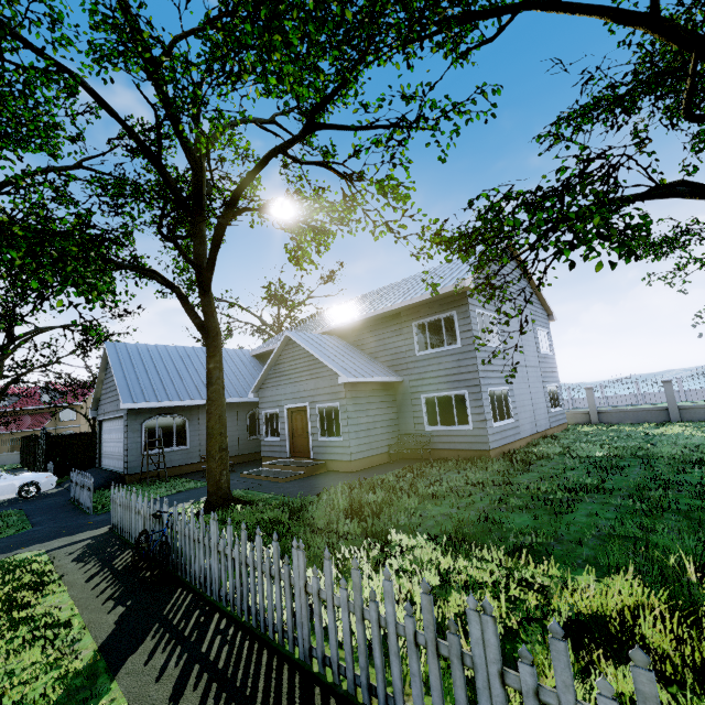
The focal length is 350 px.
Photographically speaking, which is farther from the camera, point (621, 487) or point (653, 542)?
point (621, 487)

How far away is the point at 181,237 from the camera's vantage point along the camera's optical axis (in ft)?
29.7

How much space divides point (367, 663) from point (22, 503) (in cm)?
1675

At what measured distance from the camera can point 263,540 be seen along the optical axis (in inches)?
254

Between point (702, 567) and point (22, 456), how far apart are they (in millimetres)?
41852

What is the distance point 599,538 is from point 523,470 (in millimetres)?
4959

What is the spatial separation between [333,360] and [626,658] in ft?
37.3

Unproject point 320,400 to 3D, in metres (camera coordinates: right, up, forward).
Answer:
(-1.28, -1.89, 13.94)

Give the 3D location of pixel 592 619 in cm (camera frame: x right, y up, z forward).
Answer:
(245, -273, 361)

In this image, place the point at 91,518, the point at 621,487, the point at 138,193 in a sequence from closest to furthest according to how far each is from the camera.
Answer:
the point at 621,487 → the point at 91,518 → the point at 138,193

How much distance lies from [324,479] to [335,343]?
6.37m

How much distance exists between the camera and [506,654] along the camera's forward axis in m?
3.29

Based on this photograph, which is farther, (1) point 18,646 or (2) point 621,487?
(2) point 621,487

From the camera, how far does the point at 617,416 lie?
1903cm

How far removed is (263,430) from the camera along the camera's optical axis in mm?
16672

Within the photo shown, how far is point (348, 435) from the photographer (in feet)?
41.9

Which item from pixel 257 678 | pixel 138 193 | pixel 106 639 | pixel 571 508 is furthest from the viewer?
pixel 138 193

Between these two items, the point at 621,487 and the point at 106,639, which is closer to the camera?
the point at 106,639

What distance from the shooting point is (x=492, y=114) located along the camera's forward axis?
23.5 ft

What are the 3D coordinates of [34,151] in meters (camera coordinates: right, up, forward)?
(-10.75, 6.80, 11.92)

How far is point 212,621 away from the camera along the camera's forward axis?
4.38m

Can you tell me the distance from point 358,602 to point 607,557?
11.4 feet

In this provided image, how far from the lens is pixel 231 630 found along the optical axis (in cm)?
416
